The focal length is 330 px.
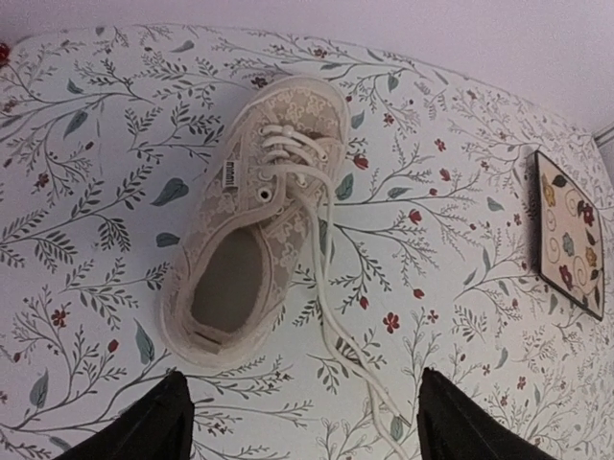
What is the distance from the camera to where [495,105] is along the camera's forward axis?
0.426 meters

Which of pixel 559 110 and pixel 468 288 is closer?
pixel 468 288

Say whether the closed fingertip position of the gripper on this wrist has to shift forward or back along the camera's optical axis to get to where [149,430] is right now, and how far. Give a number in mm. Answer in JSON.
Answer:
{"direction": "back", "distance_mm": 29}

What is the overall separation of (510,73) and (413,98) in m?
0.228

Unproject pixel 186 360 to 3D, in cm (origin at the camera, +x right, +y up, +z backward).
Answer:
(-8.3, -9.5, -20.8)

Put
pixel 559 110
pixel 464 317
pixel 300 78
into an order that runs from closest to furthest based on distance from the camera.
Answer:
1. pixel 300 78
2. pixel 464 317
3. pixel 559 110

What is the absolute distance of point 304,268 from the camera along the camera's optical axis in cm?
25.6

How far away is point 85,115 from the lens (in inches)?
9.39

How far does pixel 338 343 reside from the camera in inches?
9.60

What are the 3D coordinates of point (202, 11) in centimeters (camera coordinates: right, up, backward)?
(-11.1, 23.4, -29.4)

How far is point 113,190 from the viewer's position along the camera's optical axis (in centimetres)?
22.8

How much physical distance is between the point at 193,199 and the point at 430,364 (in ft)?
0.810

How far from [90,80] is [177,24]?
11.7 centimetres

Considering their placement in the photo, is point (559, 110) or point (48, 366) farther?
point (559, 110)

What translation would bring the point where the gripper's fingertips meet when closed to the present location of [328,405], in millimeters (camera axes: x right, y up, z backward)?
(18, -87, -132)

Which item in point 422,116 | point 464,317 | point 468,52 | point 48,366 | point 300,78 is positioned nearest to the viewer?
point 48,366

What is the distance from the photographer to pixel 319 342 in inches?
9.45

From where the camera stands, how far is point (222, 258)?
0.169 meters

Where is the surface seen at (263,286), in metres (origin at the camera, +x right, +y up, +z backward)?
(-0.022, -0.032, -0.169)

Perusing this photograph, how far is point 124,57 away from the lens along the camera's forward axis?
0.268 meters

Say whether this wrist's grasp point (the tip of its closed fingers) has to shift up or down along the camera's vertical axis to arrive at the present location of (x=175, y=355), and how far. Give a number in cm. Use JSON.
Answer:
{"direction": "down", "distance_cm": 4.0}

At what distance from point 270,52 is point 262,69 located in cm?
3.0

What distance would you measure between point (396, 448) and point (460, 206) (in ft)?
0.820

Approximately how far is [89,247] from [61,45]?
0.240 meters

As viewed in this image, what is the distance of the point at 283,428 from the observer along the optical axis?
0.210 m

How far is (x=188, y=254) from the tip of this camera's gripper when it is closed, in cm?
10.5

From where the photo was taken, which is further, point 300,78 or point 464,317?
point 464,317
